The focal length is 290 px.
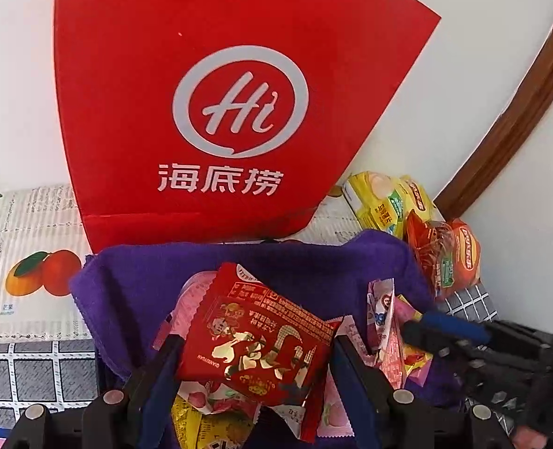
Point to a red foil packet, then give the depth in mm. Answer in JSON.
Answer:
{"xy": [262, 343], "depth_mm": 93}

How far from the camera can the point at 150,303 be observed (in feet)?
0.67

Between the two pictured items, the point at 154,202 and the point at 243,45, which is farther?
the point at 154,202

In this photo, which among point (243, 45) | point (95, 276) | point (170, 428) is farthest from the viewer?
point (95, 276)

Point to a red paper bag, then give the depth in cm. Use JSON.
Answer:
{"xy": [215, 82], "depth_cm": 14.7}

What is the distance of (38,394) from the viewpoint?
0.419 feet

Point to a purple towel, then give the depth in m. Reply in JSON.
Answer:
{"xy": [150, 278], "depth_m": 0.209}

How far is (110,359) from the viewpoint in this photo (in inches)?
5.91

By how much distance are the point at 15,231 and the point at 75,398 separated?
0.608ft

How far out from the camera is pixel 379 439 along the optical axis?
0.187ft

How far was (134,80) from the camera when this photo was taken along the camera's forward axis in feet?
0.42

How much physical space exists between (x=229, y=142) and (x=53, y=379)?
0.22 metres

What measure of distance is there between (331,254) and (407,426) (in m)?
0.23

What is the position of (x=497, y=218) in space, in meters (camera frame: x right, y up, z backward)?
(0.502, 0.036, -0.512)

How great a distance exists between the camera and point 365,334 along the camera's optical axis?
0.26 meters

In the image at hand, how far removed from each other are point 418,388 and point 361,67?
29.7 centimetres

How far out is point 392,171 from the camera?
482 mm

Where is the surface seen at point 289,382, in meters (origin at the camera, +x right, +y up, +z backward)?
(0.005, -0.055, -0.090)

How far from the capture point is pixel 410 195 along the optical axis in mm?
388

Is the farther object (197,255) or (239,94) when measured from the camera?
(197,255)
